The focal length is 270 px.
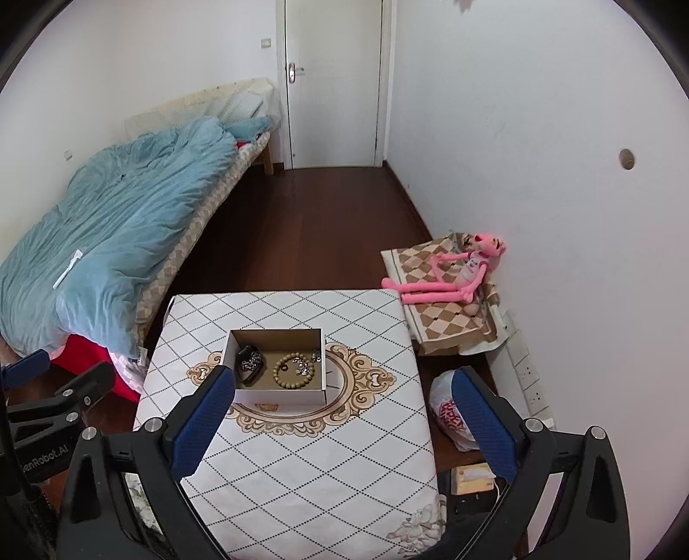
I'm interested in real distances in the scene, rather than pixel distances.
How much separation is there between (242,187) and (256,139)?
1.864ft

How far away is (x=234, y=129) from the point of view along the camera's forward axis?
1518 millimetres

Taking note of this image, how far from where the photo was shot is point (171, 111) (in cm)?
159.7

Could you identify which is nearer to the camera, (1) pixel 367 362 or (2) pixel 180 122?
(1) pixel 367 362

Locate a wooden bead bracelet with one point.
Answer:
(293, 372)

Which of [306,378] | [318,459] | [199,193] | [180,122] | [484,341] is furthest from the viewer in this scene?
[180,122]

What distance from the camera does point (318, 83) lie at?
68.32 inches

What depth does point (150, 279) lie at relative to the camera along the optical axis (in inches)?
24.52

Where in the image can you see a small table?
(301, 474)

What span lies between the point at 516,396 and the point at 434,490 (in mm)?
545

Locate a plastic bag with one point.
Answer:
(450, 409)

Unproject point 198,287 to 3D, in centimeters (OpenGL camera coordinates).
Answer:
(-75.7, 3.1, -125.5)

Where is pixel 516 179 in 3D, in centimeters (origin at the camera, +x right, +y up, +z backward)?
(54.2, 35.4, -64.2)

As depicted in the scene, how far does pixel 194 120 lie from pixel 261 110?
0.567m

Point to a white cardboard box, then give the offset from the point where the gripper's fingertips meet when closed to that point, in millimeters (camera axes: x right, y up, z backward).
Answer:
(279, 394), offset (-103, -128, -269)

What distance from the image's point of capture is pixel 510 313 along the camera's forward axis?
29.75 inches

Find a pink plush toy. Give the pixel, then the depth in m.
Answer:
(452,275), 0.993 m

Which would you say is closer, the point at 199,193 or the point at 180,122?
the point at 199,193

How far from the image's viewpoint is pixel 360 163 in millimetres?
2371

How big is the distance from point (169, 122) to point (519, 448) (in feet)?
9.096

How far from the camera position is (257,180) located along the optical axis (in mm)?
2174

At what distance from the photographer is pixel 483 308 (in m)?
0.863
